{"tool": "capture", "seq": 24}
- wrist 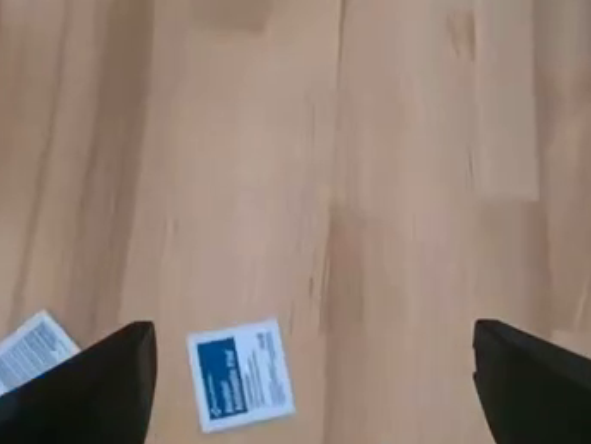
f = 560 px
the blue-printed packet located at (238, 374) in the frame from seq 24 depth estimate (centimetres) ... 29
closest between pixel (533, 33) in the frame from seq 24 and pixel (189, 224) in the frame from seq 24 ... pixel (189, 224) in the frame from seq 24
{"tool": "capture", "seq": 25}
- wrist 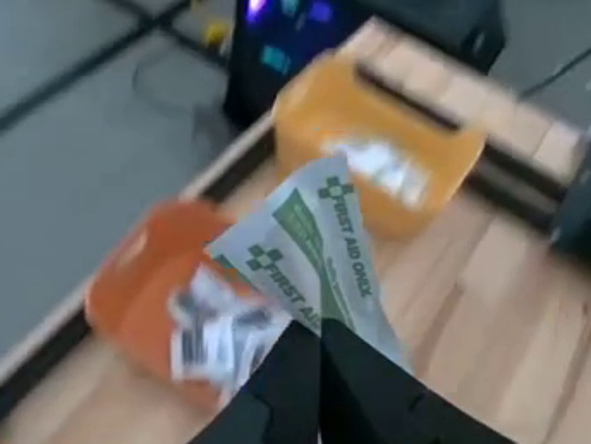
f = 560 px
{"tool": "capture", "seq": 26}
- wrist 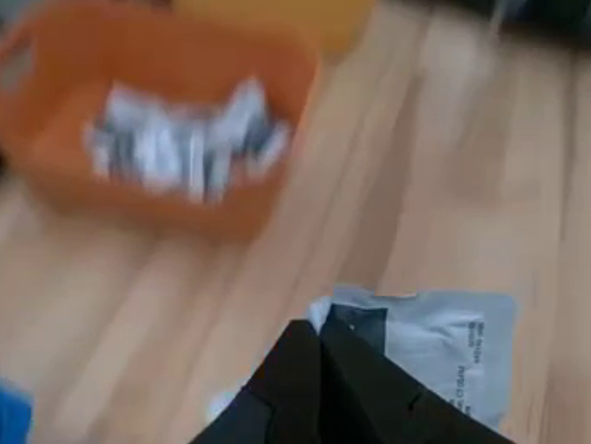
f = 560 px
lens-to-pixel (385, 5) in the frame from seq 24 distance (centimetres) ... 37
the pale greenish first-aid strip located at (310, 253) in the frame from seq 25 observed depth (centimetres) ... 10
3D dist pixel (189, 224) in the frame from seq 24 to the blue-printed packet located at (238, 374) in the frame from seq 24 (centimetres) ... 8
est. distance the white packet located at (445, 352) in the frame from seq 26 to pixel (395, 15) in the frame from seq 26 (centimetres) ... 52
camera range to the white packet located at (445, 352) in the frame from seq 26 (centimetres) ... 11
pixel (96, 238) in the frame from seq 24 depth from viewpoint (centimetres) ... 29
